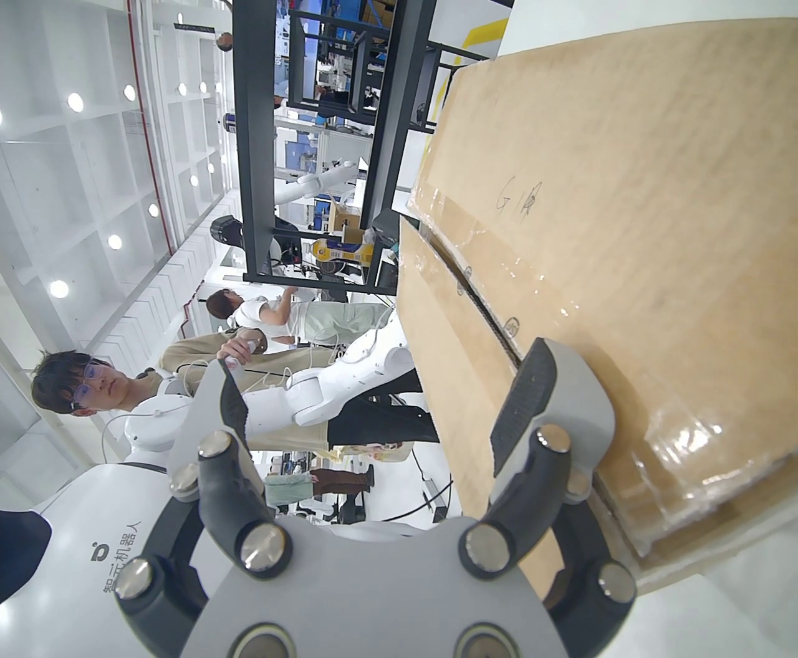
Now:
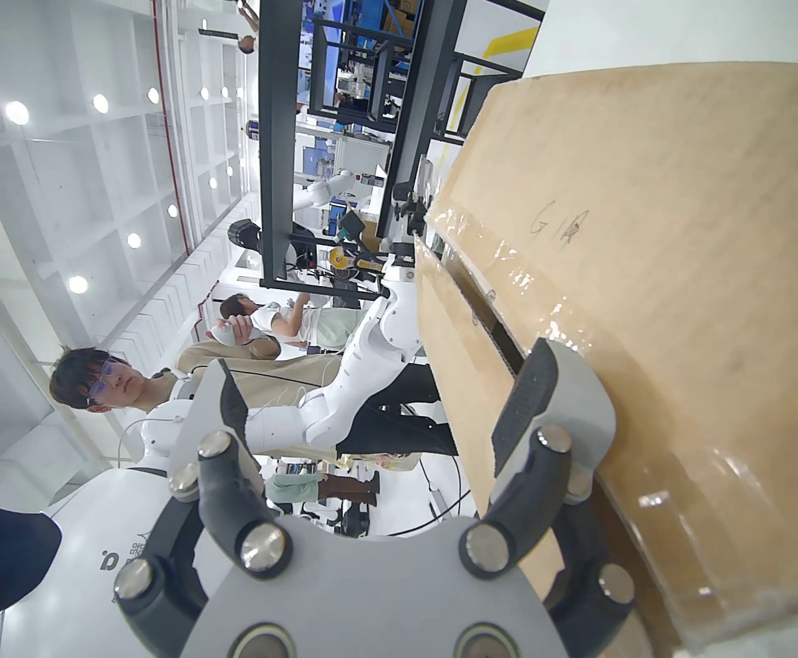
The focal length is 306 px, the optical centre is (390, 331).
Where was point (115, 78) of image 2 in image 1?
[90, 76]
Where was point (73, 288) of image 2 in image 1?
[54, 293]
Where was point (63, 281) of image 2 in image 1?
[43, 286]
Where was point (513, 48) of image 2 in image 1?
[490, 38]
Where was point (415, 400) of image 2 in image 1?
[405, 390]
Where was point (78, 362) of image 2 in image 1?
[59, 366]
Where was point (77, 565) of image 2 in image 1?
[68, 559]
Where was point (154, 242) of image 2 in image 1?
[135, 242]
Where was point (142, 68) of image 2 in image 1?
[117, 65]
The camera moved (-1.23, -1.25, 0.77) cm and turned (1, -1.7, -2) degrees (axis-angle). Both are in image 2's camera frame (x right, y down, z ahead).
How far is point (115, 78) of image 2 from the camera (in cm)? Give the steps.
Same point in image 1: (90, 76)
Lens distortion: too large to triangulate
Estimated depth ≈ 384.3 cm
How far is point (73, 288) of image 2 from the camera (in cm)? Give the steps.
Same point in image 1: (54, 293)
Lens distortion: too large to triangulate
Estimated depth ≈ 376.1 cm
